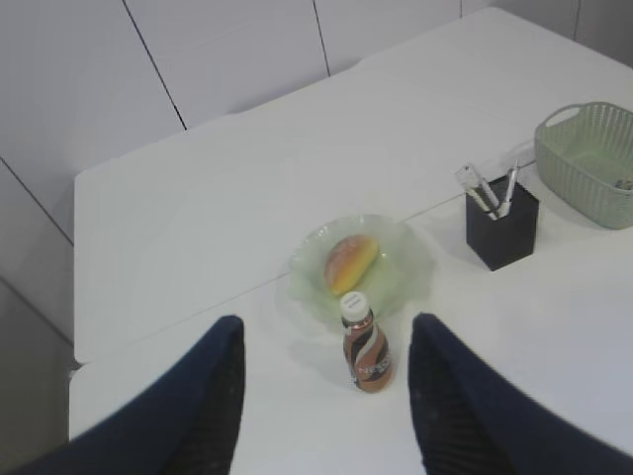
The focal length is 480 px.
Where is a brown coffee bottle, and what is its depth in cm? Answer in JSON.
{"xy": [366, 346], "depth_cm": 56.9}
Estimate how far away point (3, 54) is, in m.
1.00
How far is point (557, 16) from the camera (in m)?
1.40
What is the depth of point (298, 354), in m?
0.70
